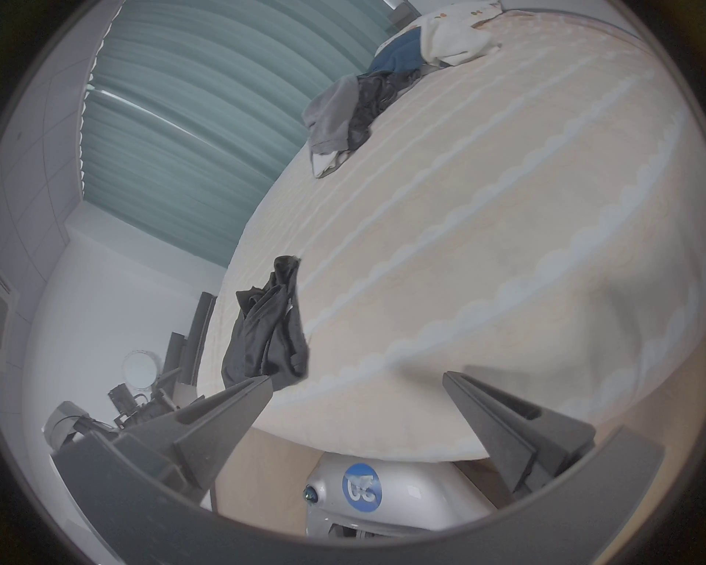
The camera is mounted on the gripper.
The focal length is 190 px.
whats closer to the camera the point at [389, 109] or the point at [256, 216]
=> the point at [389, 109]
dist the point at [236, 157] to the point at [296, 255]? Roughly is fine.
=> 1.73 metres
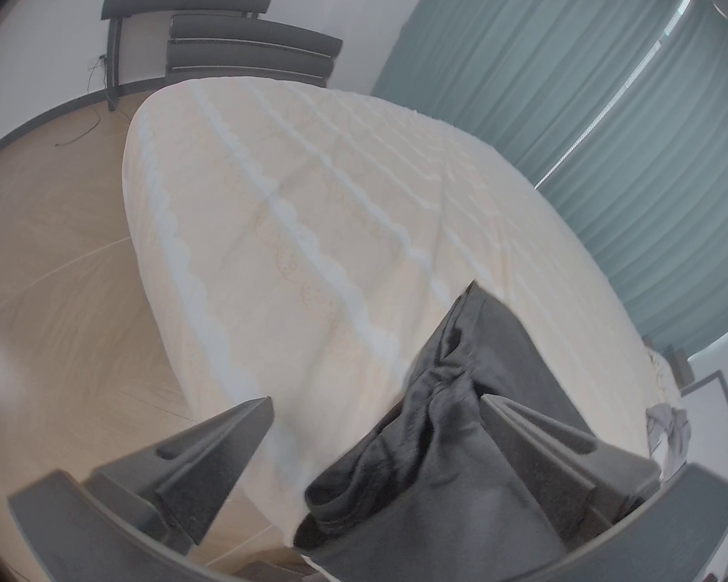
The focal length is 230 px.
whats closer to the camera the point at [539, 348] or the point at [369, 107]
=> the point at [539, 348]
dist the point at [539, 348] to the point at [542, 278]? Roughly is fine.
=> 0.15 metres
